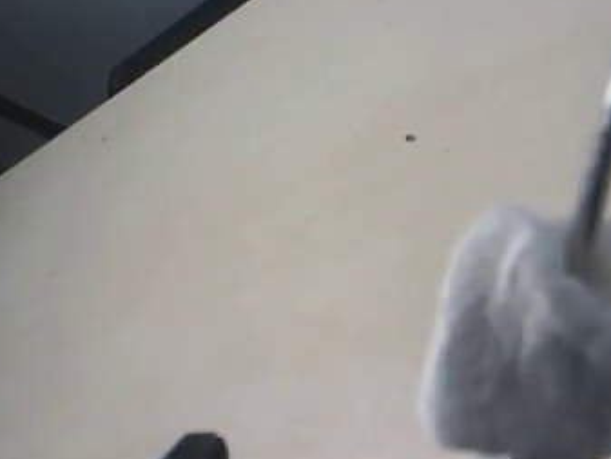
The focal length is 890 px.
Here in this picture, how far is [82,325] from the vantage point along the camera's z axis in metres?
0.730

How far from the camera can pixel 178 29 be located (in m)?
1.318

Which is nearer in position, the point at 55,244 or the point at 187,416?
the point at 187,416

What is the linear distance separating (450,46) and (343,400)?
0.191 meters

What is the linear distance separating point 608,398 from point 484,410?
1.3 centimetres

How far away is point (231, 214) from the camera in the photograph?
59.5 cm

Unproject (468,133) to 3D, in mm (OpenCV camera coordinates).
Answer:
(80, -47, 434)

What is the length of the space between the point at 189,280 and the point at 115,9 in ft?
2.684

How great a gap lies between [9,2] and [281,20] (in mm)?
845

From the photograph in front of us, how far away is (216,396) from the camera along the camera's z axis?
53.8 centimetres

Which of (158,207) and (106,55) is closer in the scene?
(158,207)

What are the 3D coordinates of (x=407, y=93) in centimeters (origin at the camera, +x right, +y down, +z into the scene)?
(5.5, -7.4, 48.4)

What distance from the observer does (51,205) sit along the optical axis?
878mm

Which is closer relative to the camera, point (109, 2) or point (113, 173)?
point (113, 173)

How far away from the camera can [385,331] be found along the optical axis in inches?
17.17

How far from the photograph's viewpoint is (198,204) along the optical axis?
2.090 ft

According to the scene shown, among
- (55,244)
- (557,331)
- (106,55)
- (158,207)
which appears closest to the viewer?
(557,331)

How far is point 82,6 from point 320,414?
101.6cm

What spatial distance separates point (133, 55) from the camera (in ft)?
4.659

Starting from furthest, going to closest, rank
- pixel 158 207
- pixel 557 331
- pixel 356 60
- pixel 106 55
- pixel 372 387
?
1. pixel 106 55
2. pixel 158 207
3. pixel 356 60
4. pixel 372 387
5. pixel 557 331

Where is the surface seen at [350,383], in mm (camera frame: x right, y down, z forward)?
(23, 77, 444)

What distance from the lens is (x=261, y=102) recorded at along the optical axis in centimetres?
61.1

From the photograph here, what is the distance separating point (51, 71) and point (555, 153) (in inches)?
49.12
